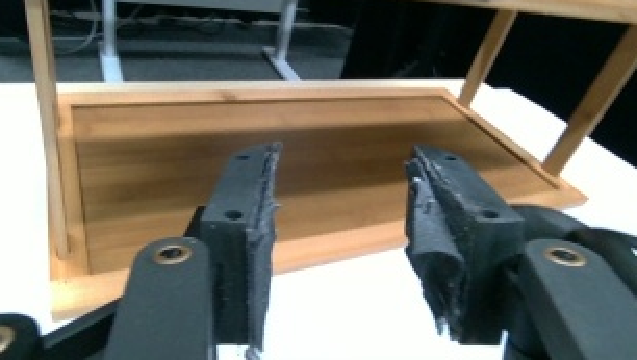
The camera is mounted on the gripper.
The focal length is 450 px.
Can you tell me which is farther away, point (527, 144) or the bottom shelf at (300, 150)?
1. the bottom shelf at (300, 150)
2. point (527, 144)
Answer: 2
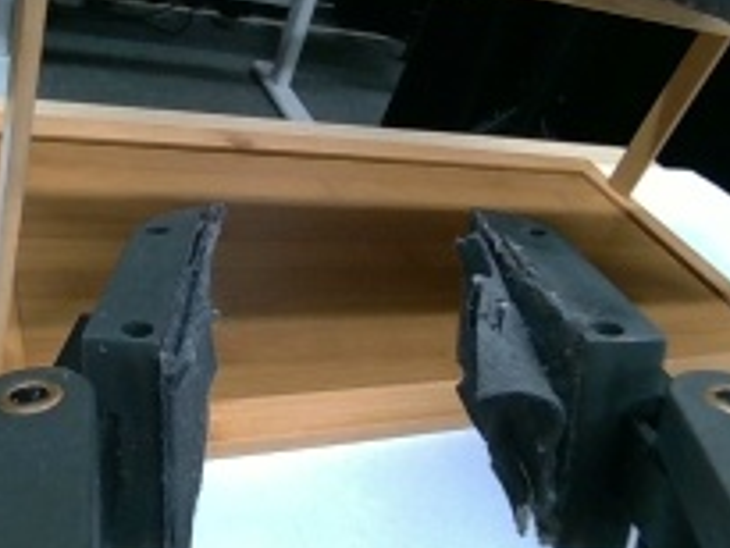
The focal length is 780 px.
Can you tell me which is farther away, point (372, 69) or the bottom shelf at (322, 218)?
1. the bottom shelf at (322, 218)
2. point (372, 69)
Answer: 2
